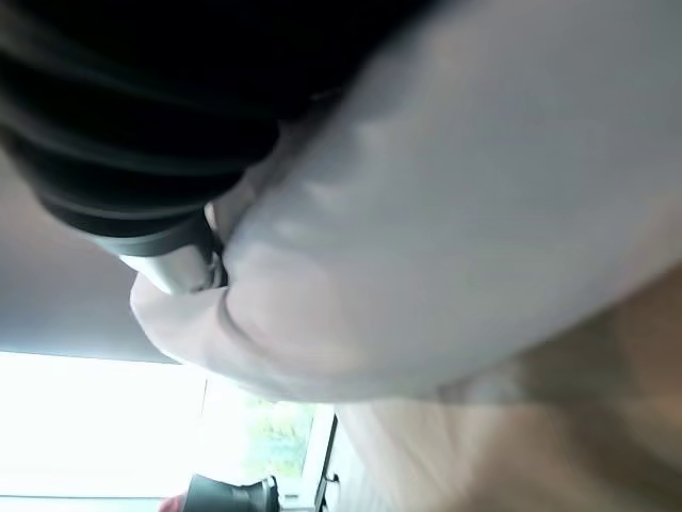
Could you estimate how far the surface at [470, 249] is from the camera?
0.100 m or so.
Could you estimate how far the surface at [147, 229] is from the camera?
0.077 m or so.
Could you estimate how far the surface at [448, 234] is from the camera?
0.098 m or so.
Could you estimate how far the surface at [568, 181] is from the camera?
0.089 m or so.
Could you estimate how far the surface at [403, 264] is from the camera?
0.106 m or so.
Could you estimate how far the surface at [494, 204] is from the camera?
0.092 m or so.
